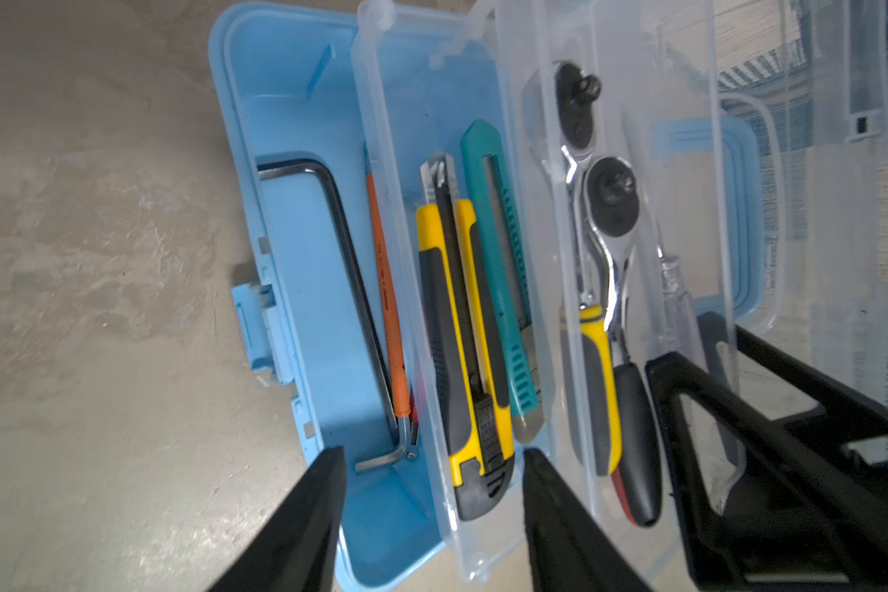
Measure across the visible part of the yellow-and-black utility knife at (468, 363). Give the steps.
Real span ≈ 16.2 cm
Opposite edges: (435, 154), (492, 508)
Span in pixels = sqrt((492 - 435)^2 + (508 - 154)^2) = 359 px
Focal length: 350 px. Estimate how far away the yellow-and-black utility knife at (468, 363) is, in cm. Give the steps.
Depth = focal length * real span / span in pixels = 350 * 16.2 / 359 = 15.8 cm
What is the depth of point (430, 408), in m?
0.153
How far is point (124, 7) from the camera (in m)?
0.181
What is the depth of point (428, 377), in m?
0.156
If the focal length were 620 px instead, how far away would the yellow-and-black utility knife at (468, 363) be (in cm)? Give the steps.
Depth = focal length * real span / span in pixels = 620 * 16.2 / 359 = 28.0 cm
